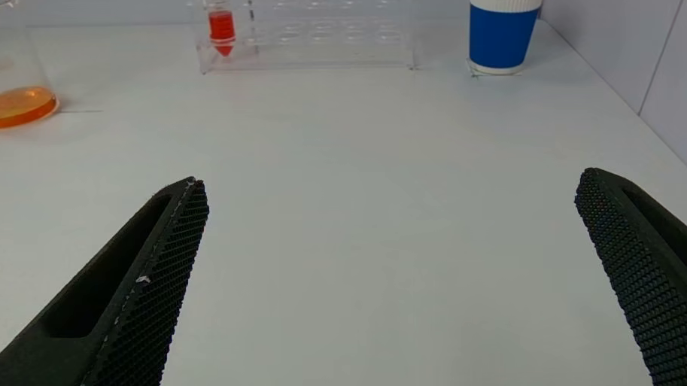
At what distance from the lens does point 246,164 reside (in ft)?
1.312

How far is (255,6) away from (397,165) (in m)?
0.406

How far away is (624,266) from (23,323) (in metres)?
0.302

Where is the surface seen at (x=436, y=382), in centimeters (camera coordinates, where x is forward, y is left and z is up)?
(23.7, -4.6, -9.3)

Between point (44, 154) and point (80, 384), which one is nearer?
point (80, 384)

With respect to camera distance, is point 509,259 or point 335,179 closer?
point 509,259

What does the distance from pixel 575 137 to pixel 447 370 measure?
269 millimetres

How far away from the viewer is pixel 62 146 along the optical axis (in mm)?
434

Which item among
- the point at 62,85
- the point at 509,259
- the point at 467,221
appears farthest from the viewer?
the point at 62,85

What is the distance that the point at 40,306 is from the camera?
284 millimetres

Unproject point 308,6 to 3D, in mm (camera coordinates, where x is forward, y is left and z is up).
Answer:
(678, 48, 255)

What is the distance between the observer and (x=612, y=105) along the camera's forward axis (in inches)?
18.23

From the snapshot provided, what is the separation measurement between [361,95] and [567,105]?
19.9 cm

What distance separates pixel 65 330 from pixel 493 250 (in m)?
0.270

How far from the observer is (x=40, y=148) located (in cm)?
43.0

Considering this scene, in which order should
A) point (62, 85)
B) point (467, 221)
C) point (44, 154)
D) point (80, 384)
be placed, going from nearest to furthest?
1. point (80, 384)
2. point (467, 221)
3. point (44, 154)
4. point (62, 85)

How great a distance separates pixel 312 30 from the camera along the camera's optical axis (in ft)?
1.858

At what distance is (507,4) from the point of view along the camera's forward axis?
0.471 meters

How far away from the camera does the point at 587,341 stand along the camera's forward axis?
253 mm

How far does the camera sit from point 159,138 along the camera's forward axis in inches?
17.26

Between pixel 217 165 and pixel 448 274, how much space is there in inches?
8.17

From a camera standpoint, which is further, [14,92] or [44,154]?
[14,92]

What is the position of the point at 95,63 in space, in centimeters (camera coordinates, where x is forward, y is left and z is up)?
(58.4, 29.1, 15.2)
